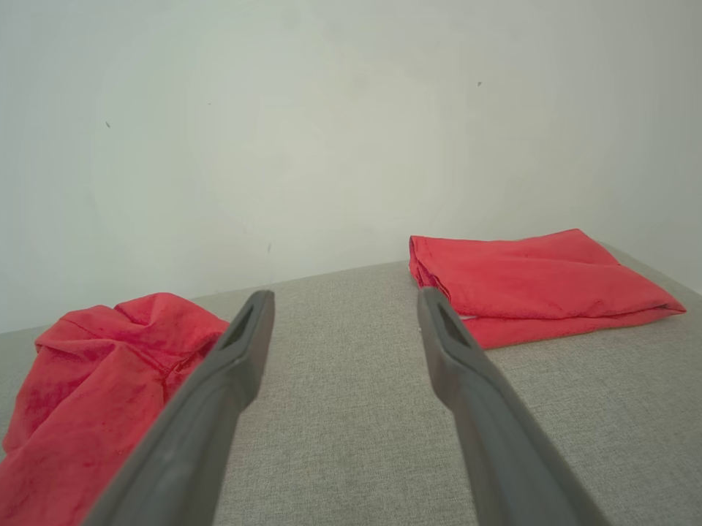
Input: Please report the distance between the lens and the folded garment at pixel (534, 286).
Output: 322 millimetres
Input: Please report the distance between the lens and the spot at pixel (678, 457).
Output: 188 millimetres
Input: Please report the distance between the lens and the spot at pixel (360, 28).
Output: 535 millimetres
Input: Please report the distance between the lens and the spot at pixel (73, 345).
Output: 226 millimetres
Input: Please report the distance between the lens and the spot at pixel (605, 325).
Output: 289 millimetres
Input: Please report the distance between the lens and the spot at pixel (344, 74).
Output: 555 millimetres
